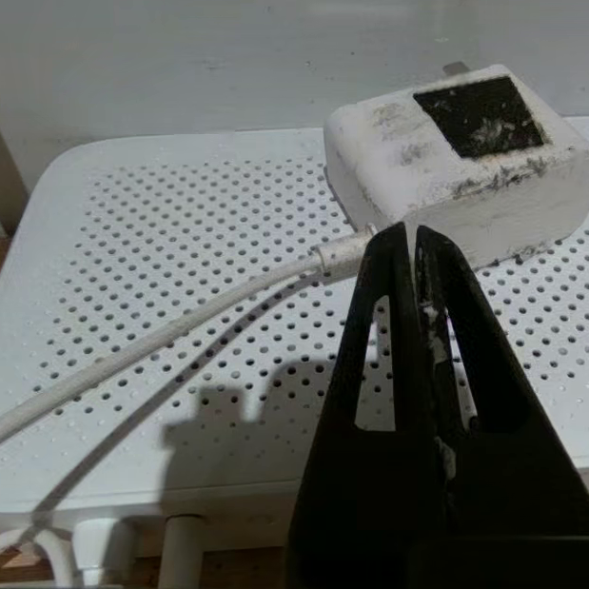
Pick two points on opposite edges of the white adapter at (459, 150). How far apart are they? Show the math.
Physical size ≈ 5.1 cm
Opposite edges: (441, 80), (490, 264)
Apparent size = sqrt((490 - 441)^2 + (264 - 80)^2) = 190 px
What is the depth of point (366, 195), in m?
0.149
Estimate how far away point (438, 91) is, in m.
0.166
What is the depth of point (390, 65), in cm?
20.1
